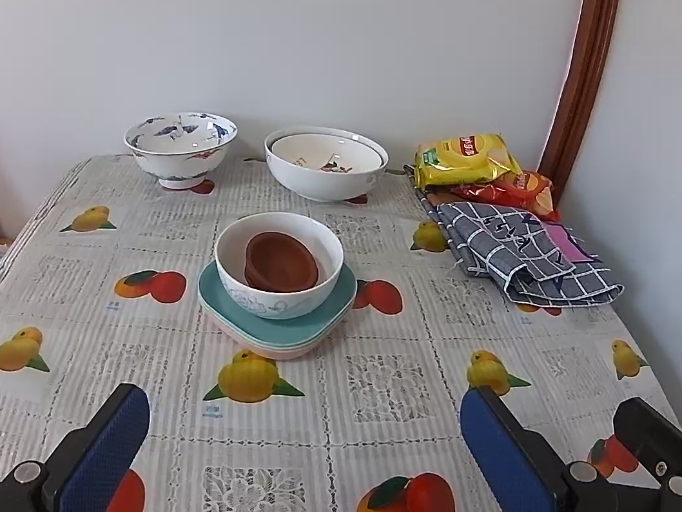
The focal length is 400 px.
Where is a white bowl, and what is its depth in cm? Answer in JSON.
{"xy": [285, 305], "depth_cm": 34.2}
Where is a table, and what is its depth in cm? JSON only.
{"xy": [286, 449], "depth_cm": 30.0}
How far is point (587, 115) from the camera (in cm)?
62.6
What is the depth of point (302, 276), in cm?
37.7
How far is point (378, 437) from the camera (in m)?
0.316
